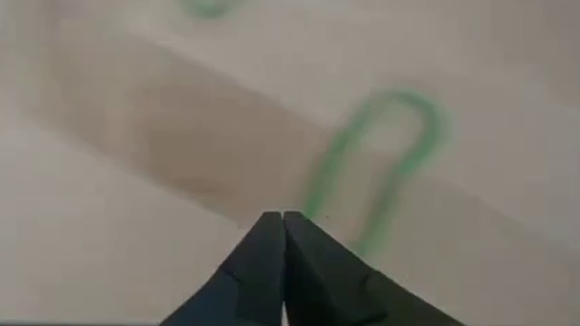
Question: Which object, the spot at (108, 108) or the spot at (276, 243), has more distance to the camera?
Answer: The spot at (108, 108)

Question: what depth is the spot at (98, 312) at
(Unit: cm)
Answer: 17.4 cm

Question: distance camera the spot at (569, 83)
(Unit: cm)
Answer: 17.4 cm

